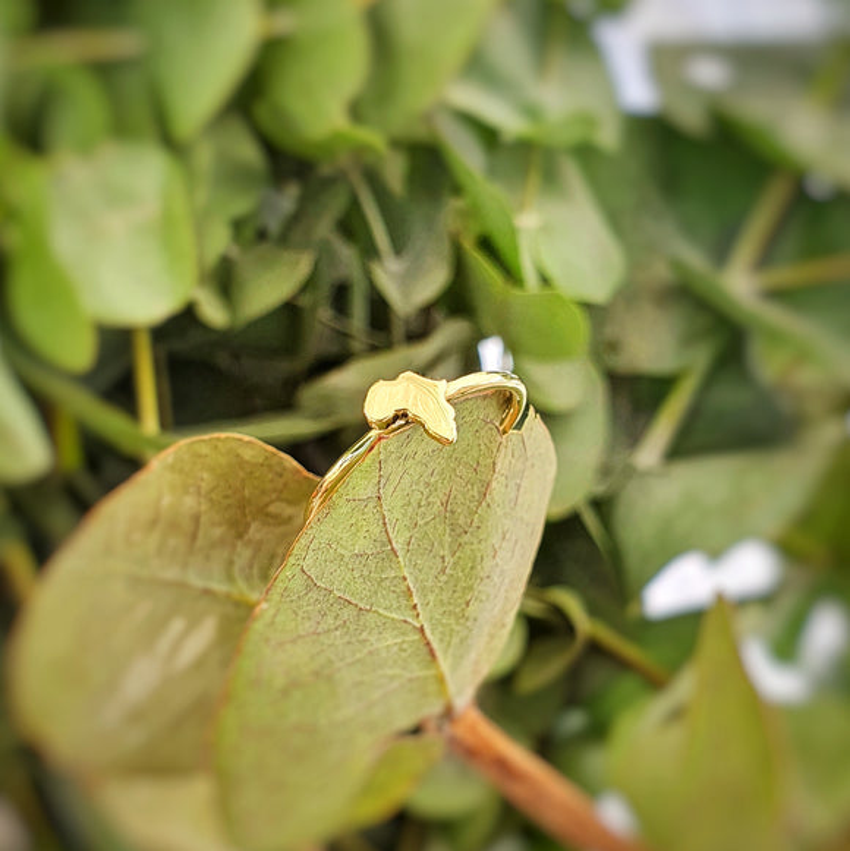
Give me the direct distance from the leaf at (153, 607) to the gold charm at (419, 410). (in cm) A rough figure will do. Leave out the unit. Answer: 4
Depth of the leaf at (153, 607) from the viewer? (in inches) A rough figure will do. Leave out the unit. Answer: 6
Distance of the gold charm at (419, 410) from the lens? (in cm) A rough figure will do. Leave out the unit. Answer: 11
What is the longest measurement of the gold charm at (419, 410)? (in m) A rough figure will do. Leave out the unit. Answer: 0.02
